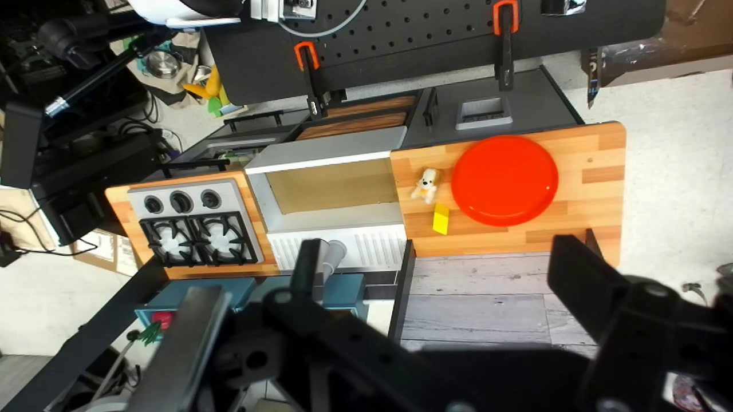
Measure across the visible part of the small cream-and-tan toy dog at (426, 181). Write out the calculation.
Physical size ~ 5.9 cm
Opposite edges: (421, 197), (432, 168)
Size in pixels = sqrt((432 - 421)**2 + (197 - 168)**2) = 31 px
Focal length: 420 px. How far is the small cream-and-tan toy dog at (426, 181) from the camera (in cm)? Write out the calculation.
Distance from the camera = focal length * physical size / size in pixels = 420 * 5.9 / 31 = 79.9 cm
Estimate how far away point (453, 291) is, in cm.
75.5
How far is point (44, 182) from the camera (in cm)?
135.8
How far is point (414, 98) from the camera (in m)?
1.196
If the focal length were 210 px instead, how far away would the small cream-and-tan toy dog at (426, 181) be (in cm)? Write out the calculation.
Distance from the camera = focal length * physical size / size in pixels = 210 * 5.9 / 31 = 40.0 cm
